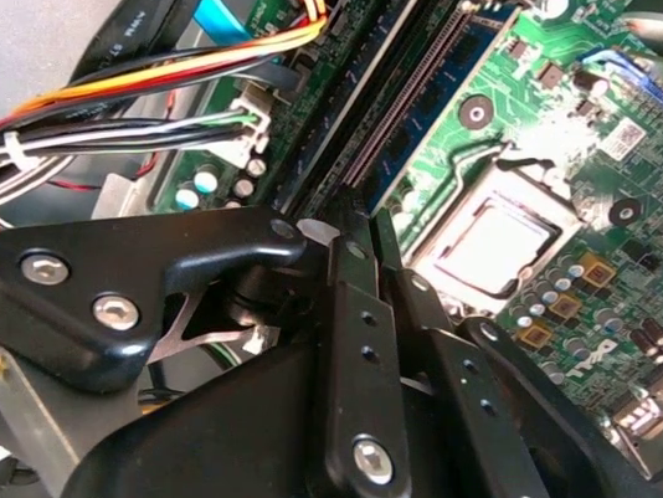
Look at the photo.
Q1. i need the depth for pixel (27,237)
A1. About 0.077 m from the camera.

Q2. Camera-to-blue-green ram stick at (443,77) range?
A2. The depth is 0.153 m.

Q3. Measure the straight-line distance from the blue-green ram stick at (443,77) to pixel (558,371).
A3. Approximately 0.148 m.

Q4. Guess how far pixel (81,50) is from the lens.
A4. The depth is 0.169 m.

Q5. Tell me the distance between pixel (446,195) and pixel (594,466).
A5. Somewhere around 0.111 m.

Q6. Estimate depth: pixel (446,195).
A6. Maybe 0.183 m.

